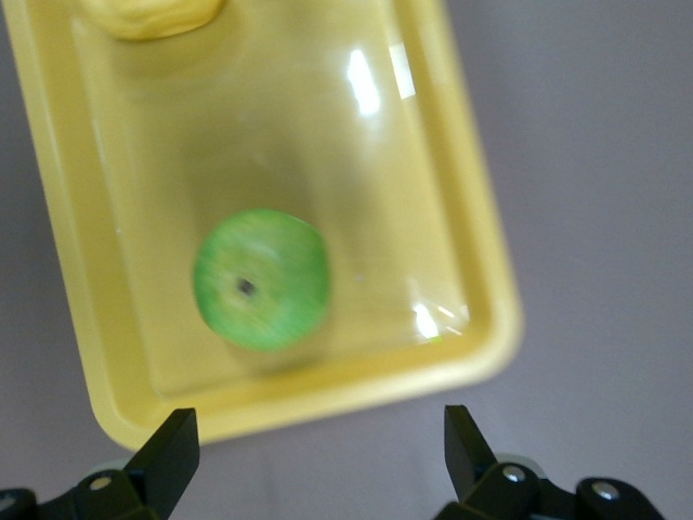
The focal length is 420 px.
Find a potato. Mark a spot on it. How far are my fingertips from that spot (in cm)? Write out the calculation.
Where the fingertips would meet: pixel (321, 414), depth ~ 16.4 cm
Potato: pixel (152, 16), depth ~ 26.6 cm
Forward = object depth - fingertip depth = 26.6 - 16.4 = 10.2 cm
Right of the fingertips ~ -11.6 cm
Down from the fingertips ~ -21.7 cm
Distance = sqrt(forward**2 + right**2 + down**2) = sqrt(10.2**2 + (-11.6)**2 + (-21.7)**2) = 26.6 cm
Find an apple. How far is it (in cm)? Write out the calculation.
Position in the image: (262, 280)
Edges: (261, 209), (261, 351)
Apparent size = 351 - 209 = 142 px
Physical size ~ 7.4 cm
Distance from the camera = focal length * physical size / apparent size = 420 * 7.4 / 142 = 21.9 cm
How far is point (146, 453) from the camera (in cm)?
11.7
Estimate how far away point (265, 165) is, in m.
0.282
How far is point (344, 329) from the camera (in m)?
0.274
